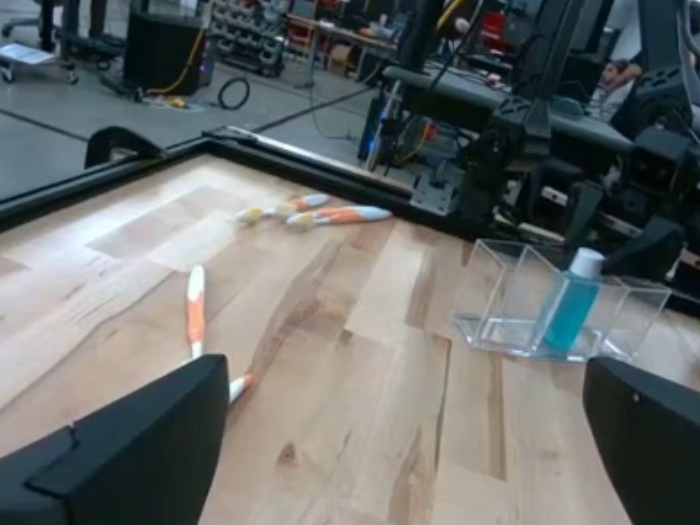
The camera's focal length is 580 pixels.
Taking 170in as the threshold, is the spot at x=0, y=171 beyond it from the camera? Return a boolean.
false
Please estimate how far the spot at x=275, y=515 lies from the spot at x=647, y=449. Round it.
7in
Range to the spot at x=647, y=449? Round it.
3in
